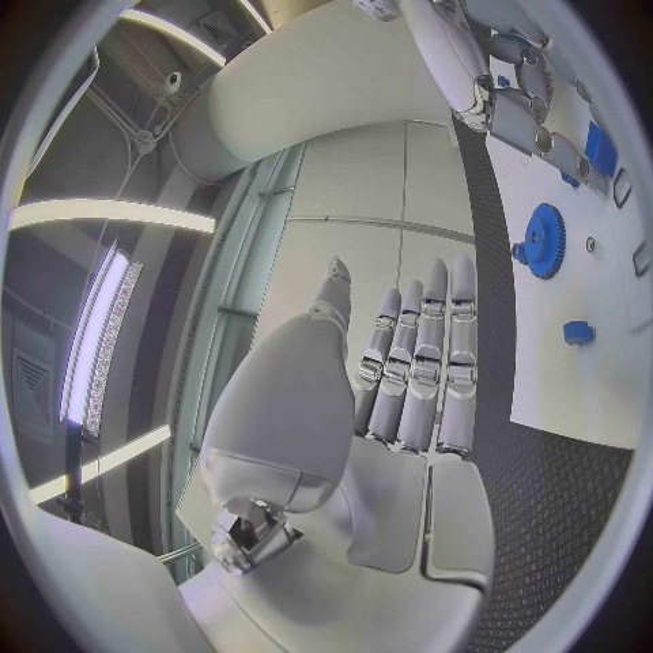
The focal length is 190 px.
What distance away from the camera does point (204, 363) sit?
6.797ft

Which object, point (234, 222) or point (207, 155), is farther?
point (234, 222)

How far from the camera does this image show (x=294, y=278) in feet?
4.122

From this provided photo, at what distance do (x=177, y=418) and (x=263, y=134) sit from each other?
2736 mm

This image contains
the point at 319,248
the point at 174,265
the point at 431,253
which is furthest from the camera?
the point at 174,265

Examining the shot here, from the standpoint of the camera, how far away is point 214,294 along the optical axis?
79.39 inches

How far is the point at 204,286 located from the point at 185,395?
3.696 ft

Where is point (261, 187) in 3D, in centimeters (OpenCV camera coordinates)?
(-92.1, -157.6, 215.6)

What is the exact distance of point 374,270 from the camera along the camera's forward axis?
110.0 centimetres

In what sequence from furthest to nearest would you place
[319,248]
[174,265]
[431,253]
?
[174,265], [319,248], [431,253]

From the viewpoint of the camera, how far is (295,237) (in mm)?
1308

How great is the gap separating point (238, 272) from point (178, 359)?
113.9 centimetres

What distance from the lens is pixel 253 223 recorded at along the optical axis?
217.1 centimetres

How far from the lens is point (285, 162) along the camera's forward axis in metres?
2.136

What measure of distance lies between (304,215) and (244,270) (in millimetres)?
1187

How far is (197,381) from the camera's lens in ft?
6.606

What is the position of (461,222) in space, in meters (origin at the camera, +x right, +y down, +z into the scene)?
(0.896, -0.580, 0.969)

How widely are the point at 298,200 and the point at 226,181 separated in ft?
4.715

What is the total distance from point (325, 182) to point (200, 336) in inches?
77.80

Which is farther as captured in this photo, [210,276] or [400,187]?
[210,276]

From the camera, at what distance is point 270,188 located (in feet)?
6.990

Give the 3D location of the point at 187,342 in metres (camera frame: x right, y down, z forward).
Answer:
(-1.704, 0.118, 1.836)

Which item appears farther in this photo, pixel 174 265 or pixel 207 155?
pixel 174 265
